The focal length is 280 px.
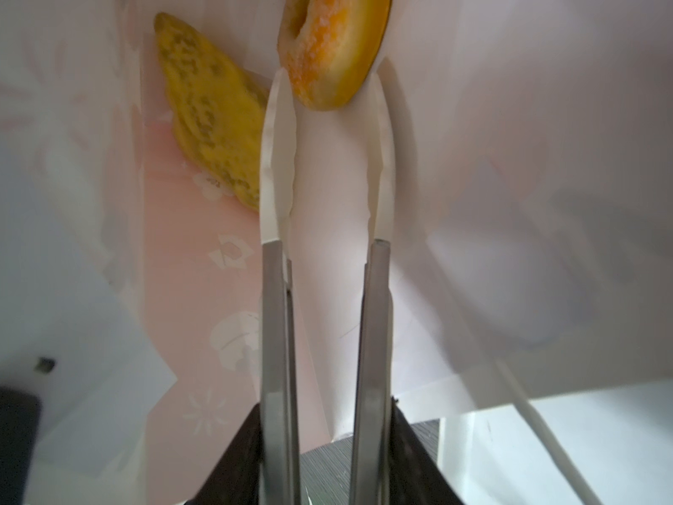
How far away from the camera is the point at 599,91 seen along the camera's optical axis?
0.276 feet

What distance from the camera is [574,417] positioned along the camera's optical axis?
0.347ft

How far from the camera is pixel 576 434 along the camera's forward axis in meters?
0.11

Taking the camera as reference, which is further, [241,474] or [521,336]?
[521,336]

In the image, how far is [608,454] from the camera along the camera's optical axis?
0.10m

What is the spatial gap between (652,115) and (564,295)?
2.15 inches

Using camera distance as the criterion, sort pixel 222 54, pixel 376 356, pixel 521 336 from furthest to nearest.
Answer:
pixel 222 54, pixel 521 336, pixel 376 356

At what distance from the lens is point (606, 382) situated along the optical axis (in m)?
0.10

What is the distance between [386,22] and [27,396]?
0.17 m

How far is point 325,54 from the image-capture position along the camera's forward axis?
0.404 ft

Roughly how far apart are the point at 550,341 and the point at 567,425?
29 millimetres

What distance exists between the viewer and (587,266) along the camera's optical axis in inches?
3.83

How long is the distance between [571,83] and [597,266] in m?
0.05

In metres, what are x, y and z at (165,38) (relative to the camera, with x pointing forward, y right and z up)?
(0.159, -0.098, 0.115)

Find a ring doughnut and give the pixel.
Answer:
(334, 47)

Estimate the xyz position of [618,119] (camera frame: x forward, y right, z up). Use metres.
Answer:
(0.083, 0.080, 0.035)

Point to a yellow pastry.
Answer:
(210,127)

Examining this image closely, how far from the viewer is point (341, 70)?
0.13m

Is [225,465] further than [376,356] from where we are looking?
No
